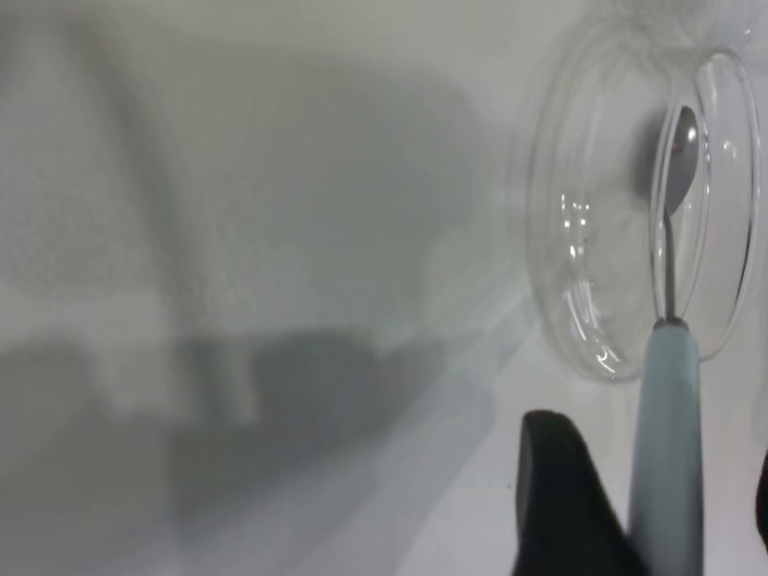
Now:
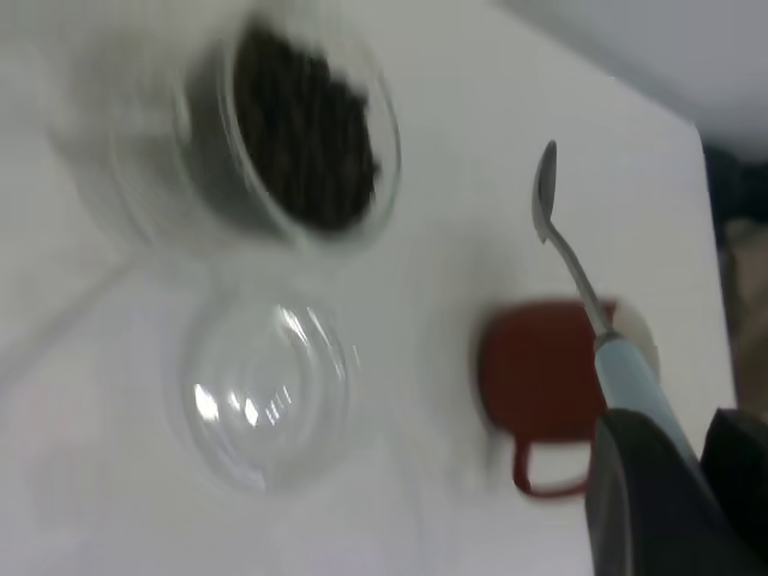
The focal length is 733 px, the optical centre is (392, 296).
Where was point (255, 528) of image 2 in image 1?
[612, 424]
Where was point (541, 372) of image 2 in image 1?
out of view
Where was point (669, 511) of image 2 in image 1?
on the gripper
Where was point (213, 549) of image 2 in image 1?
hidden
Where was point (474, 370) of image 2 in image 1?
out of view
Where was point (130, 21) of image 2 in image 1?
out of view
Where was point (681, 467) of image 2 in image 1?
on the gripper
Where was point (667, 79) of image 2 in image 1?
out of view
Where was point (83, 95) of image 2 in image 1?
out of view
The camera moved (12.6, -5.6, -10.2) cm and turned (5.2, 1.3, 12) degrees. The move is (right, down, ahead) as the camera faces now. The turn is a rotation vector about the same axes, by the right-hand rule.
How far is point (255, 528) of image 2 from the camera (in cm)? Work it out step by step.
Same point in image 1: (612, 424)
Lens distortion: small
Without the rotation = (612, 424) rotated by (-5.2, -1.3, -12) degrees = (627, 444)
Shift in x = 627 - 255 = 372 px
Pixels from centre = 627 - 392 = 235 px
Depth = (focal length * move right - pixels from centre * move ahead) / shift = (733 * 12.6 - 235 * (-10.2)) / 372 = (9235.8 - (-2397)) / 372 = 11632.8 / 372 = 31.3 cm
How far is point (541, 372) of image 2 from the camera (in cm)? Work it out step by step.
Same point in image 1: out of view, so can't triangulate
Estimated depth ≈ 42.1 cm
